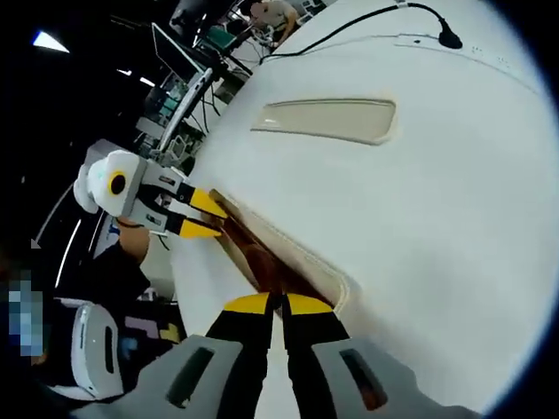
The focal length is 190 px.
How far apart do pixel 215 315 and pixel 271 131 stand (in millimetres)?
270

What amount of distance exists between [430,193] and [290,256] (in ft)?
0.416

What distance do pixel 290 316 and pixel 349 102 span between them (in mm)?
210

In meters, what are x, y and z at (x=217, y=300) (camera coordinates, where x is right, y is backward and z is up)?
(-0.081, -0.217, -0.120)

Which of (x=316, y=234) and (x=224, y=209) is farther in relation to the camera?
(x=224, y=209)

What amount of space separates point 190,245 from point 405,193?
0.345 metres

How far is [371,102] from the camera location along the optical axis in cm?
15.6

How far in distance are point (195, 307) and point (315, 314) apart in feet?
0.828

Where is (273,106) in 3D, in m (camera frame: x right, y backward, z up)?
(-0.010, -0.285, 0.174)

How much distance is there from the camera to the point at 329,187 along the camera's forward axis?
162 millimetres

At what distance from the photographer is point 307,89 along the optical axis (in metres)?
0.241

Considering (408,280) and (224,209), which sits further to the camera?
(224,209)

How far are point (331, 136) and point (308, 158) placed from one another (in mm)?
35

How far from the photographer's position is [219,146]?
39.1 centimetres

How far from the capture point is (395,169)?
124 millimetres

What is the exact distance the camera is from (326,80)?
21.7cm

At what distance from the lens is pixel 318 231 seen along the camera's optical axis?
0.156 meters

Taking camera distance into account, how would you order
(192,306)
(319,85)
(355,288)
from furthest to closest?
(192,306)
(319,85)
(355,288)

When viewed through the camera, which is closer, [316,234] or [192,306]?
[316,234]

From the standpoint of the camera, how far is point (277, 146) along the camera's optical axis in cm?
23.6

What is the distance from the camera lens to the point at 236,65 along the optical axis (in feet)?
4.378

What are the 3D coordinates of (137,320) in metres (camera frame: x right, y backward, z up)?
(-0.245, -0.210, -0.193)

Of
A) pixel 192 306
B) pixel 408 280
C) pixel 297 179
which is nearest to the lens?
pixel 408 280
